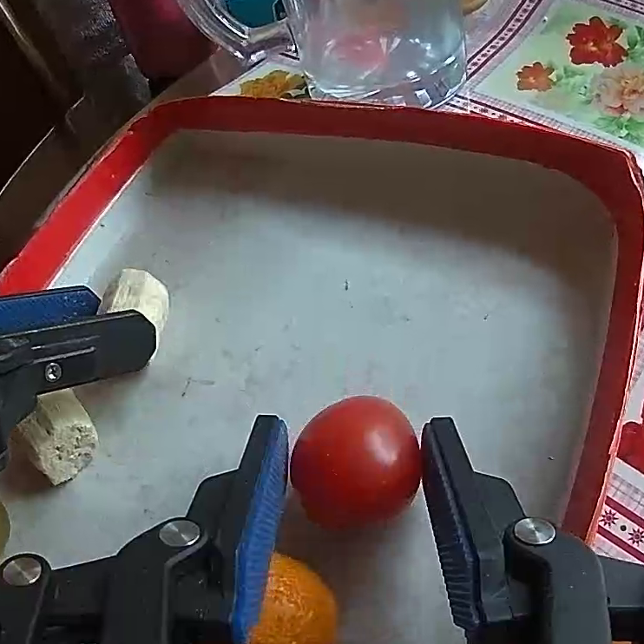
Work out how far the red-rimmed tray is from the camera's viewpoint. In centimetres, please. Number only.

17.3

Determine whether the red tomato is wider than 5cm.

no

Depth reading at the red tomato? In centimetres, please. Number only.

10.4

